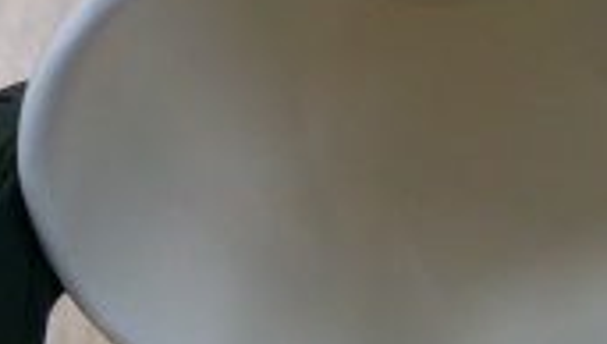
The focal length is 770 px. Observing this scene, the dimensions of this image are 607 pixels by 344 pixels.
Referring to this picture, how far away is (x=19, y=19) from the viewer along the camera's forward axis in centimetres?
18.5

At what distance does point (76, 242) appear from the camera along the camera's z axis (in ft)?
0.26

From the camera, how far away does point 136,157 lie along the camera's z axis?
0.09 meters

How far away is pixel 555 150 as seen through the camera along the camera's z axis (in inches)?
3.93

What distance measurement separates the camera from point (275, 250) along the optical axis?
0.10 m

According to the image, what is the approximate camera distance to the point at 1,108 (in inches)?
3.36

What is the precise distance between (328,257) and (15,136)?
4.1 cm

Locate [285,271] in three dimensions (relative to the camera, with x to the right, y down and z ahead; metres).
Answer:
(-0.002, 0.012, 0.097)

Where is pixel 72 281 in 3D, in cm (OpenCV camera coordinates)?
(-2.3, 1.1, 7.9)

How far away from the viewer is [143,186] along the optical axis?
8.6 centimetres

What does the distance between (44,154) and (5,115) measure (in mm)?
16

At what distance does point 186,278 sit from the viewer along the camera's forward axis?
89 millimetres

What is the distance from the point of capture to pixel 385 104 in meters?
0.11

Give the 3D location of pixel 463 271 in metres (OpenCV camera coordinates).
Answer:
(0.020, 0.013, 0.100)

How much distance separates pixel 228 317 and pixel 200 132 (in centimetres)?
2.2
